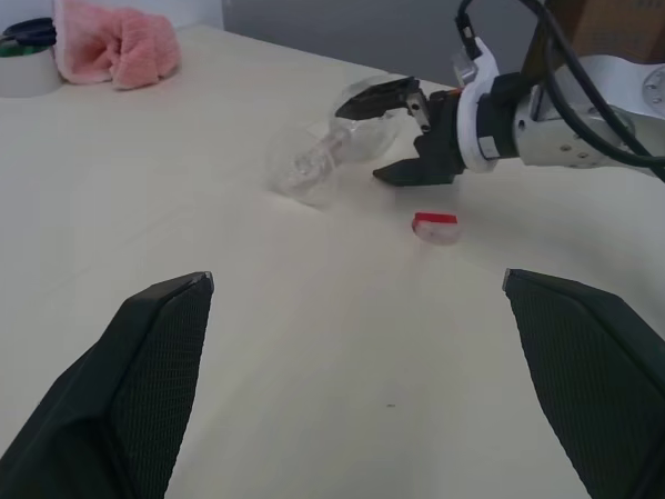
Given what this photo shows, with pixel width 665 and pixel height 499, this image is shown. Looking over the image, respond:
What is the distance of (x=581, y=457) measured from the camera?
75 millimetres

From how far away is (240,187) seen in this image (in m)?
0.391

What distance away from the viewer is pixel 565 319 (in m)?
0.080

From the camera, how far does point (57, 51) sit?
0.516 meters

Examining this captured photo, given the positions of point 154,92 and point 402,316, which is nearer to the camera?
point 402,316

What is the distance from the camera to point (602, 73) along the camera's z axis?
0.246m

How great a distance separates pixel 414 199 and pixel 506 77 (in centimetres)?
12.8

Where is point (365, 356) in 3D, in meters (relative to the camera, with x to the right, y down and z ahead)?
(0.020, 0.065, 0.268)

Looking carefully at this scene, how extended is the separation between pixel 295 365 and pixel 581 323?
0.204 m

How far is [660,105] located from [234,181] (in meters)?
0.309

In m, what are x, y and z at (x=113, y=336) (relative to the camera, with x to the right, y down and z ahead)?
(-0.034, 0.014, 0.068)

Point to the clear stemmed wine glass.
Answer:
[328, 161]

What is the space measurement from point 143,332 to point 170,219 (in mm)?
306

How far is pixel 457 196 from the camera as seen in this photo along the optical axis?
398mm

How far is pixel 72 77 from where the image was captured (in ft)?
1.739

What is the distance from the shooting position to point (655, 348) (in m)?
0.065

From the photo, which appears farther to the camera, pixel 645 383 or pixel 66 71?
pixel 66 71

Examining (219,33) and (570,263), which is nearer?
(570,263)

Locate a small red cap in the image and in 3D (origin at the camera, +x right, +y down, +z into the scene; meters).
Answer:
(435,225), at (0.085, -0.020, 0.365)
